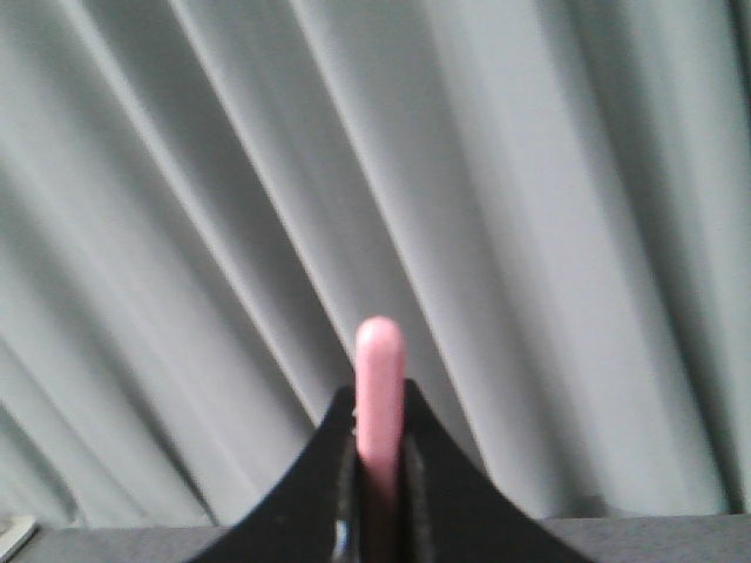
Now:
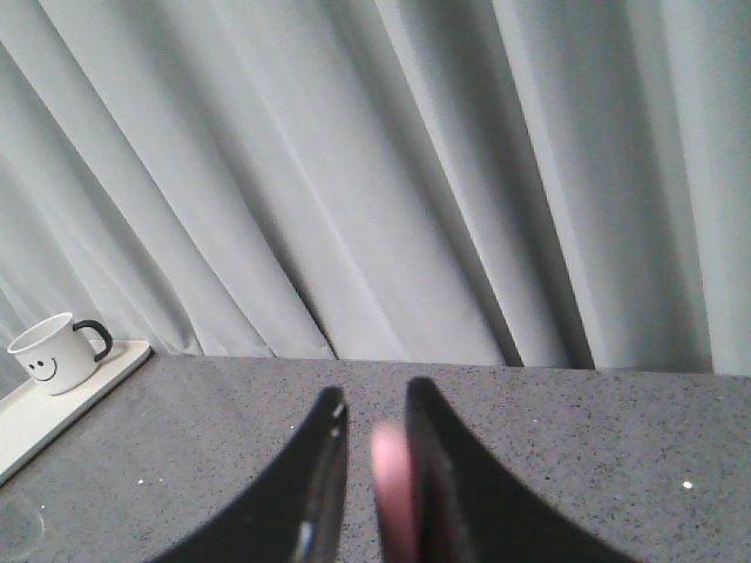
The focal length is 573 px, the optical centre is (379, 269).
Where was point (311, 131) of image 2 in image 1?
[181, 345]
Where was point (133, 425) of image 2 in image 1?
out of view
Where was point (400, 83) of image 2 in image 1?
[250, 310]
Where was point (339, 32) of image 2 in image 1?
[200, 276]
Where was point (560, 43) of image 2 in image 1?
[356, 292]
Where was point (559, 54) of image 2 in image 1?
[357, 299]
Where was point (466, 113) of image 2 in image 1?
[300, 333]
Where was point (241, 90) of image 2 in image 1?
[121, 312]
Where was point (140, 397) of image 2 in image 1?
out of view
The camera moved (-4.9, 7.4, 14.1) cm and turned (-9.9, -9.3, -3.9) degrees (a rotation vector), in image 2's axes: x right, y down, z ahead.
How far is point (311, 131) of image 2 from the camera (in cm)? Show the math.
In image 1: (181, 345)
Lens distortion: small
Corrected for the turn = (181, 345) rotated by (9.9, 9.3, 3.9) degrees = (280, 234)
Parallax in y = 234 - 131 = 103 px
Pixels from centre = 234 - 269 = -35 px
Depth = (focal length * move down - pixels from centre * move ahead) / parallax = (573 * 7.4 - (-35) * 14.1) / 103 = (4240.2 - (-493.5)) / 103 = 4733.7 / 103 = 46.0 cm
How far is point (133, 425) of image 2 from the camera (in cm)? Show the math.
In image 1: out of view, so can't triangulate
Depth by eye ≈ 69.2 cm
